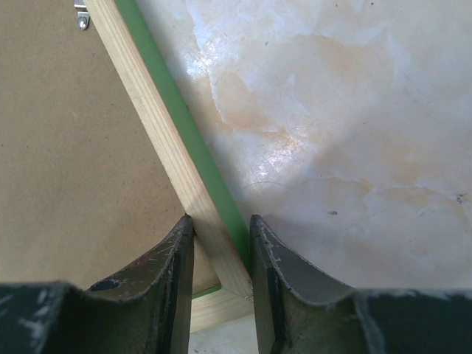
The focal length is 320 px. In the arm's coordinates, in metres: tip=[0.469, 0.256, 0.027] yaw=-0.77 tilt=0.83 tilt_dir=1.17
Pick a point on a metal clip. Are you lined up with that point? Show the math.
Metal clip: pixel (82, 18)
Spot straight below the gripper: (224, 223)
Error right in the picture ≈ -0.076 m
Error up in the picture ≈ 0.099 m
Picture right, in the arm's axes = (cos(yaw), sin(yaw)) = (cos(-0.77), sin(-0.77)) = (0.718, -0.696)
Picture up, in the arm's axes = (-sin(yaw), cos(yaw)) = (0.696, 0.718)
Move = error right · picture right + error up · picture up = -0.076 · (0.718, -0.696) + 0.099 · (0.696, 0.718) = (0.014, 0.124) m
Goal = tip + move = (0.469, 0.256) + (0.014, 0.124) = (0.483, 0.380) m
Distance to move = √(0.014² + 0.124²) = 0.125 m
Lined up (within 0.02 m)? 0.125 ≥ 0.02, so no
